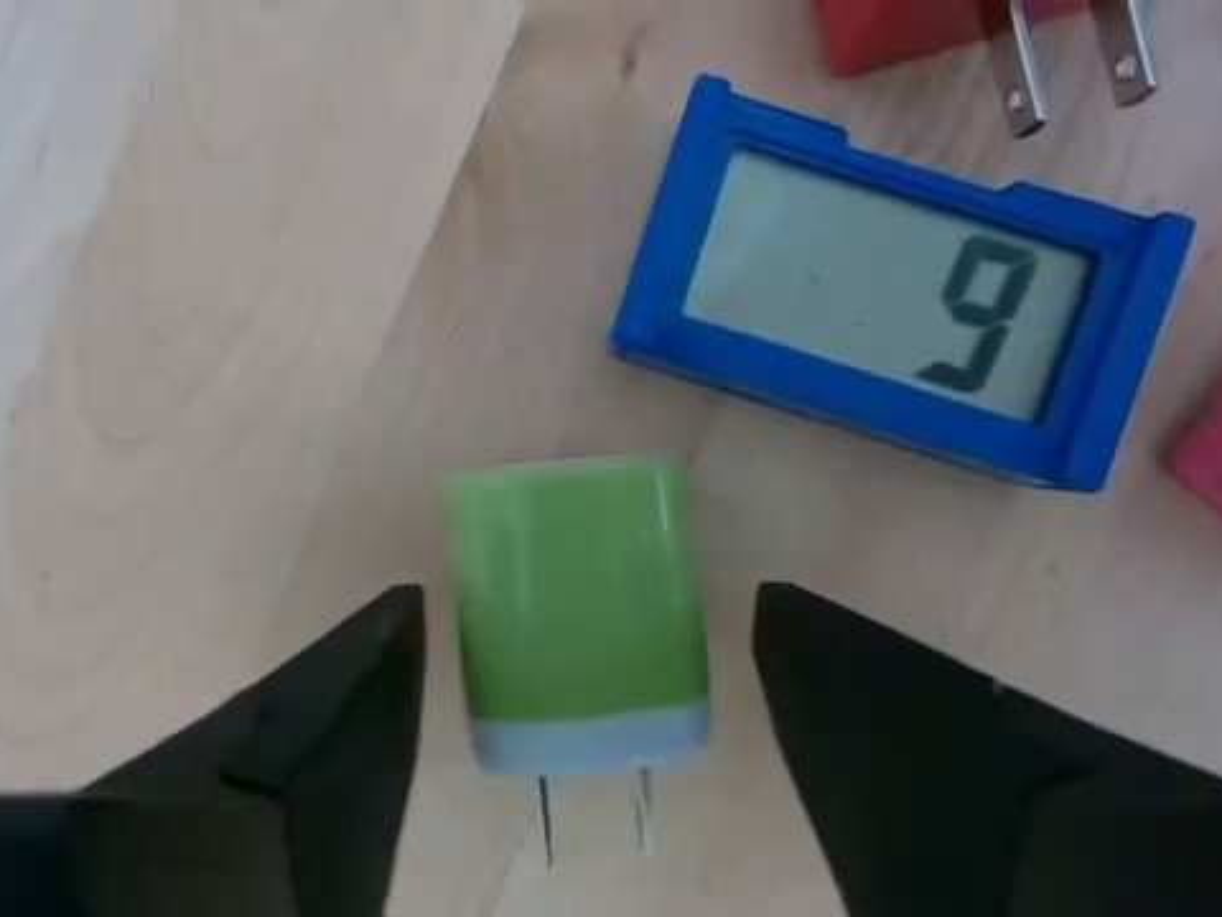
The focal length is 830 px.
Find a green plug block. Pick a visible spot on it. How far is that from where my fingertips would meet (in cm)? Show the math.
Where the fingertips would meet: at (587, 612), depth ≈ 11.0 cm
Green plug block: at (566, 584), depth ≈ 9.1 cm
Forward = object depth - fingertip depth = 9.1 - 11.0 = -1.9 cm
Right of the fingertips ≈ -0.4 cm
Down from the fingertips ≈ -0.6 cm
Straight-line distance = √(forward² + right² + down²) = √((-1.9)² + (-0.4)² + (-0.6)²) = 2.0 cm
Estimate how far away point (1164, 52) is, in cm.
10.9
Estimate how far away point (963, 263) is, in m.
0.100
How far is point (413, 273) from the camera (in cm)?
11.6
